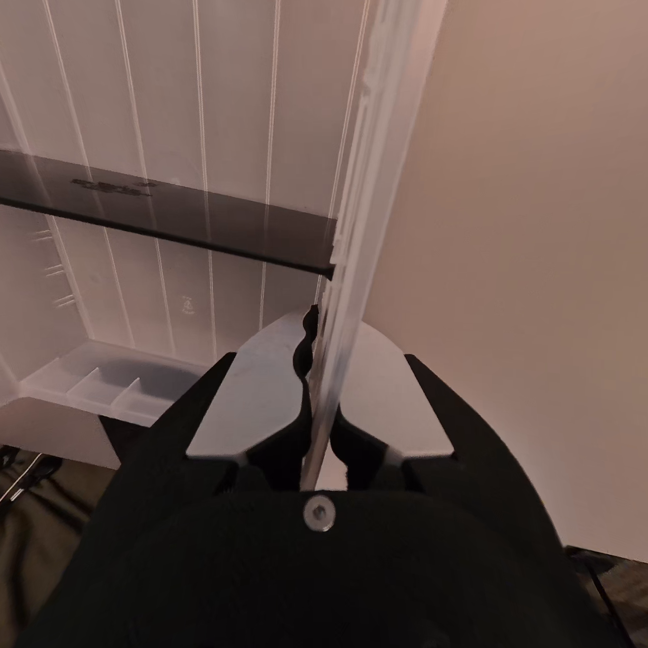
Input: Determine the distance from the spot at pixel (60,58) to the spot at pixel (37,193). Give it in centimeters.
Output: 7.3 cm.
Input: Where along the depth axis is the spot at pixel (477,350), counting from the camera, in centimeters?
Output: 17.1 cm.
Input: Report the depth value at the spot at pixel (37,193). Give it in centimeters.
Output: 11.0 cm.
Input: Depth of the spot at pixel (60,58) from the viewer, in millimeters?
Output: 126 mm.
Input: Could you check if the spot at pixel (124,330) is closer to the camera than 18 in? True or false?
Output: True.
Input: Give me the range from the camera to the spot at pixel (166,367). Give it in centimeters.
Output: 21.3 cm.
